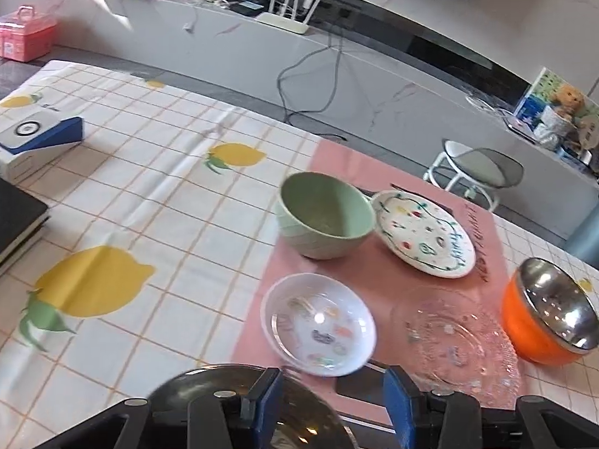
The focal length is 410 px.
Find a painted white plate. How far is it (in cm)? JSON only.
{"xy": [423, 238], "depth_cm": 48.8}
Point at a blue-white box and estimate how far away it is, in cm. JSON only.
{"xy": [28, 137], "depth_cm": 32.2}
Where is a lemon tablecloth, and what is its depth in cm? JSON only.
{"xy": [143, 219], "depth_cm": 35.5}
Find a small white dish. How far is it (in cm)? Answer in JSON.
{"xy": [317, 324], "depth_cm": 34.3}
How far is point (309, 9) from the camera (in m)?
1.371
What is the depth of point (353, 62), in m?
1.344
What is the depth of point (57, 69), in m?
0.494
